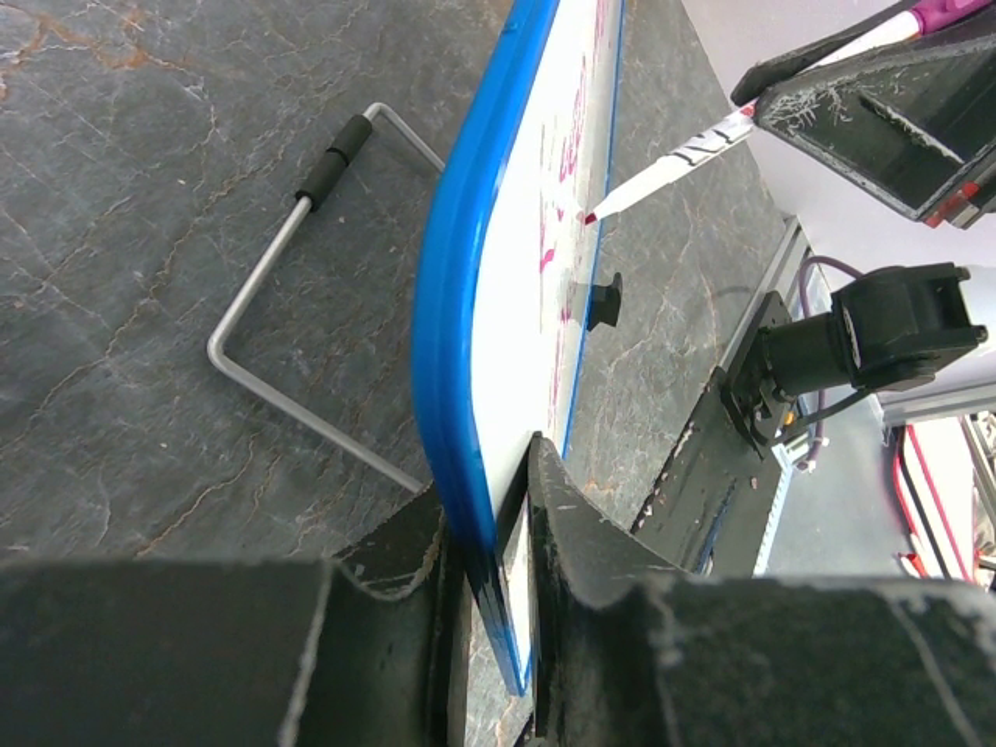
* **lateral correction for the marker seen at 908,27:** right by 13.8 cm
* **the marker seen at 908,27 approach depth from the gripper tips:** 13.9 cm
